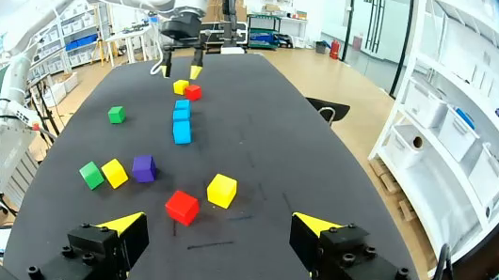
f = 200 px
Does the yellow cube at column 223, row 186 measure less than 2 cm from side to side? Return a boolean. Answer: false
